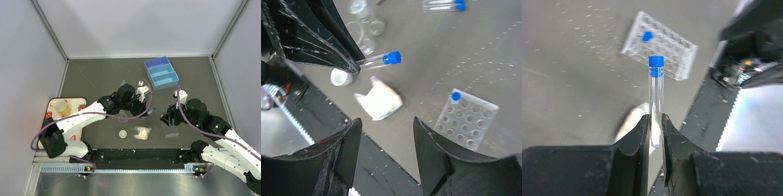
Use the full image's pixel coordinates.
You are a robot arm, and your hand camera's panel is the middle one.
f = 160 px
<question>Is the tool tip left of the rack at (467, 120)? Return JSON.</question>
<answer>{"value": true}</answer>
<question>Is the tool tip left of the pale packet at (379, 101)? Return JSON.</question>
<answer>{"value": false}</answer>
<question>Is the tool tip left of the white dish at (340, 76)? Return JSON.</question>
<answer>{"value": false}</answer>
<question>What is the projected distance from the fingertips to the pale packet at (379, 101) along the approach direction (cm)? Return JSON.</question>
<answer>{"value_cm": 13.2}</answer>
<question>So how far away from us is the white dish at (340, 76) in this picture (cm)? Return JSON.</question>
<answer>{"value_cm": 38.5}</answer>
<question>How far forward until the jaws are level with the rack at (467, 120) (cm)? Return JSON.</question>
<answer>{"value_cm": 8.1}</answer>
